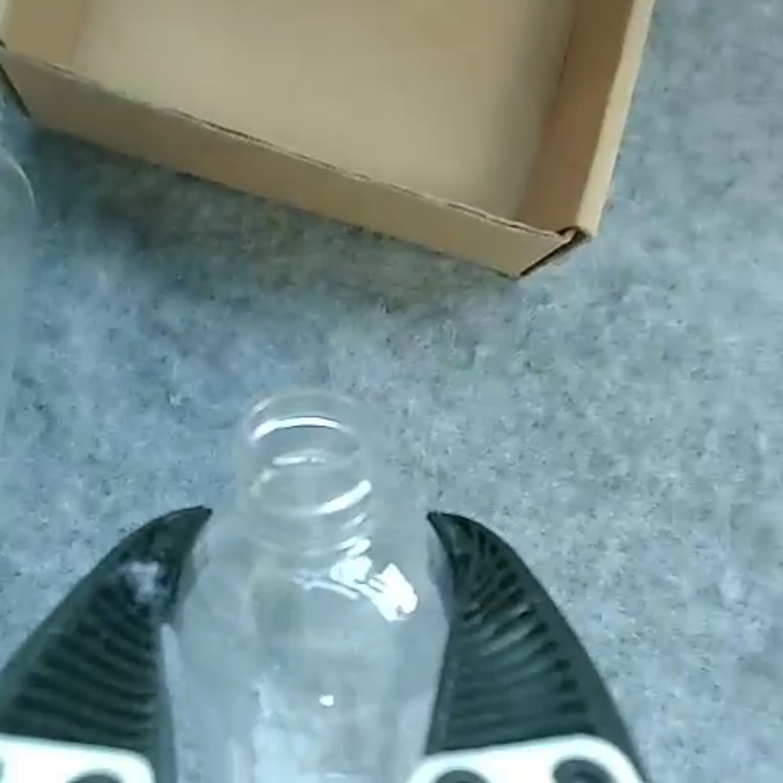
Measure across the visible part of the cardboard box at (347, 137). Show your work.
Actual span ≈ 14.3 cm
Edges: (80, 137), (620, 137)
Apparent span = 620 - 80 = 540 px
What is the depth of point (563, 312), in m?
0.221
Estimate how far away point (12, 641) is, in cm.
19.1
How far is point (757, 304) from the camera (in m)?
0.229
